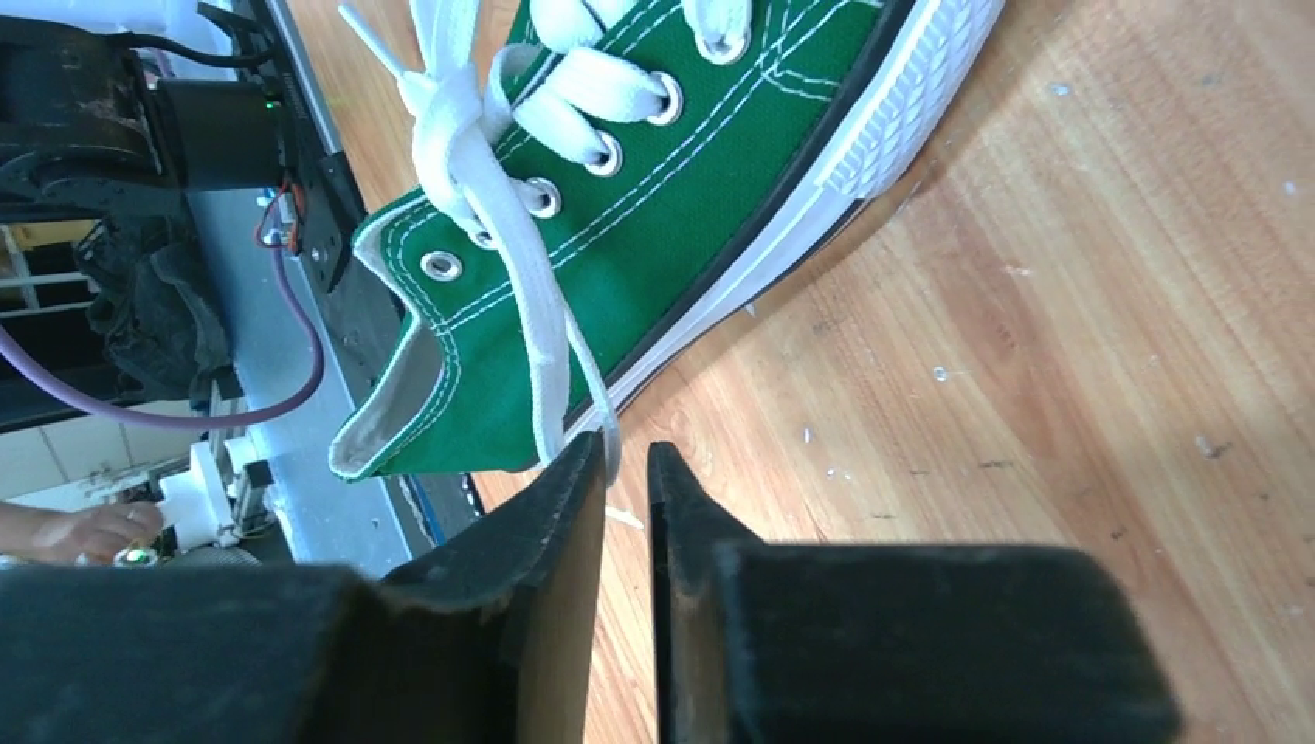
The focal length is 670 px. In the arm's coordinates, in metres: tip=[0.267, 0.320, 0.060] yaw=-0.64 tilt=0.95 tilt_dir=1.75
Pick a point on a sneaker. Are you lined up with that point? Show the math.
Sneaker: at (683, 132)
Spot straight below the gripper: (756, 399)
Gap right in the image ≈ 0.011 m, after correcting for the viewing angle (in raw pixels, the point is left of the landing spot)
Gap up in the image ≈ 0.067 m
Image right, in the arm's axes = (cos(yaw), sin(yaw)) = (cos(-0.64), sin(-0.64)) = (0.802, -0.597)
Image up, in the arm's axes = (-sin(yaw), cos(yaw)) = (0.597, 0.802)
Move = gap right × image right + gap up × image up = 0.011 × (0.802, -0.597) + 0.067 × (0.597, 0.802) = (0.049, 0.047) m
Target = tip + move = (0.267, 0.320) + (0.049, 0.047) = (0.316, 0.367) m
Length of the move = √(0.049² + 0.047²) = 0.068 m
Lined up (within 0.02 m)? 0.068 ≥ 0.02, so no
